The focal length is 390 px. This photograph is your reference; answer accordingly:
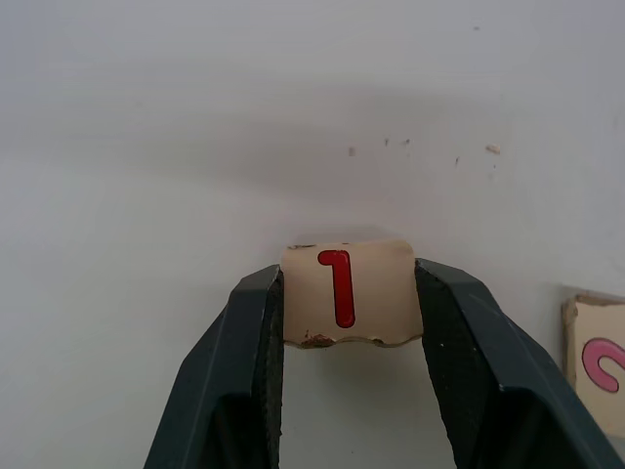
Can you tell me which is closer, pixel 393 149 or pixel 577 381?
pixel 577 381

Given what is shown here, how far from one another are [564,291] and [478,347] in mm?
68

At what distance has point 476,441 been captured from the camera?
63 millimetres

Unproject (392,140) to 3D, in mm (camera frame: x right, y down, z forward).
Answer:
(28, -33, 134)

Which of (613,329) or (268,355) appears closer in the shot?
(268,355)

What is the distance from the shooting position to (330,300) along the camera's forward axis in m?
0.10

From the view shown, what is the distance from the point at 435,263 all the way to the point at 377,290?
0.02 metres

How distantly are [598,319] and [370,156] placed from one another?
0.08 m

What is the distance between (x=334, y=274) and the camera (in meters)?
0.10

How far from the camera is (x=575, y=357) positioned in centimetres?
10.3

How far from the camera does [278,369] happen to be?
8.0cm

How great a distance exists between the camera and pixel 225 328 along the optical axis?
0.223 ft

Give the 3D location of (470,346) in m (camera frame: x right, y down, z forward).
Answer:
(0.027, 0.019, 0.064)

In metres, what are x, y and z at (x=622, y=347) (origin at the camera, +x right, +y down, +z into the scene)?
(0.085, 0.031, 0.104)

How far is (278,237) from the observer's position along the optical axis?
12.0 cm

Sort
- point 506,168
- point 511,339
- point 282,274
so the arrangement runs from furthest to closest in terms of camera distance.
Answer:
point 506,168, point 282,274, point 511,339

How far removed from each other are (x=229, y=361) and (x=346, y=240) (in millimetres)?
65

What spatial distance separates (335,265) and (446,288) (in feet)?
0.10

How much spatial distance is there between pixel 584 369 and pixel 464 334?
0.06 metres

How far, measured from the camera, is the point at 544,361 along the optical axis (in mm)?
61

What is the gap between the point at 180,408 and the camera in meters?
0.06

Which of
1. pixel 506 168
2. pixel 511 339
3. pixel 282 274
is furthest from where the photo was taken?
pixel 506 168

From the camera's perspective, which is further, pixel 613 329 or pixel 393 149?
pixel 393 149
